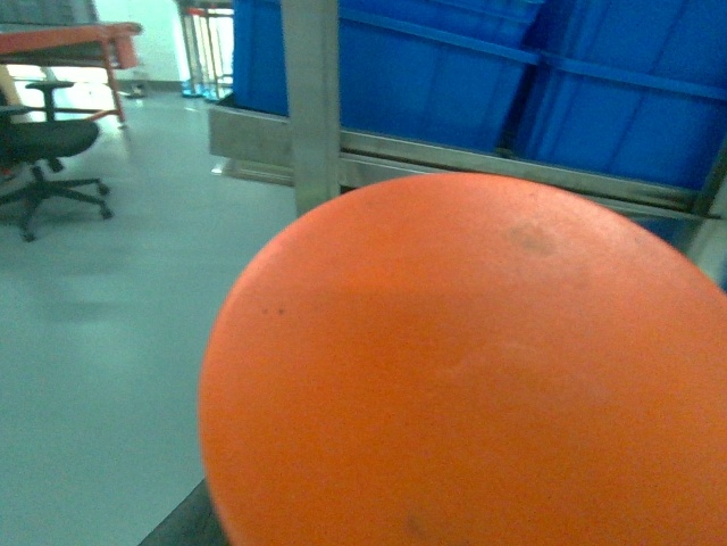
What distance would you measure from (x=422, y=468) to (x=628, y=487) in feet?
0.088

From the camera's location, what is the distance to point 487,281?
0.074m

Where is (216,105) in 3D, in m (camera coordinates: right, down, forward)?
(-0.229, -0.265, 0.681)

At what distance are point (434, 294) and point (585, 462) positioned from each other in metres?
0.031

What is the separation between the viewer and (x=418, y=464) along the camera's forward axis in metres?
0.061

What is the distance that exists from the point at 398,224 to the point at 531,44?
31.12 inches

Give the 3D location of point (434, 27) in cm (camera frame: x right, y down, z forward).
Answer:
(9.7, -38.7, 69.1)

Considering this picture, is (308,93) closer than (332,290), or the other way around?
(332,290)

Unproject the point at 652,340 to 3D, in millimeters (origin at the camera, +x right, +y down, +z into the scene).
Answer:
(43, 9, 69)

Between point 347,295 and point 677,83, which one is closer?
point 347,295

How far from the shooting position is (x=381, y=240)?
0.079 meters

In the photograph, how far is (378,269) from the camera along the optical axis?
76 mm

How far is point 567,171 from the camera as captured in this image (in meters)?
0.717

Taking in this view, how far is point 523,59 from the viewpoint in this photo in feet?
2.286

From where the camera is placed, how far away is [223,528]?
6.9cm

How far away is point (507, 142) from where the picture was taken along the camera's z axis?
2.727ft

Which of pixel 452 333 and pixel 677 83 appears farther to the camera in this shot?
pixel 677 83

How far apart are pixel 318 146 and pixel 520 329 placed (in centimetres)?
60.8

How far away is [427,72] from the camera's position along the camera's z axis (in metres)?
0.717

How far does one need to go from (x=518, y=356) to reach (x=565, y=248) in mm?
24
